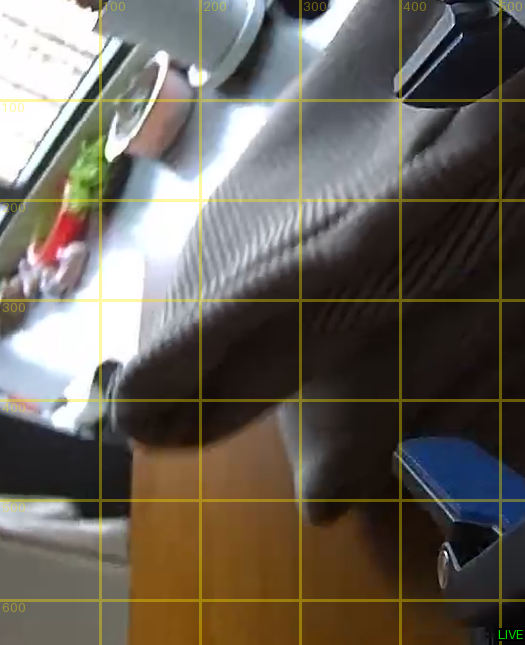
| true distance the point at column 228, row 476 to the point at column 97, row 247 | 2.19 meters |
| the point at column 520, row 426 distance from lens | 0.23 meters |
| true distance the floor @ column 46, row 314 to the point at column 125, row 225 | 0.67 meters |
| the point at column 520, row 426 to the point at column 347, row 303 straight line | 0.09 meters |
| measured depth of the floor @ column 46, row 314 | 2.76 meters |
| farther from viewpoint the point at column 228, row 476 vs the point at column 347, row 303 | The point at column 228, row 476 |
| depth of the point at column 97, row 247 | 2.46 meters |
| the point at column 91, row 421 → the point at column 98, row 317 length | 0.54 meters |
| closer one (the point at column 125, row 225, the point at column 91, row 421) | The point at column 91, row 421 |
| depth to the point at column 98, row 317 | 2.24 meters |
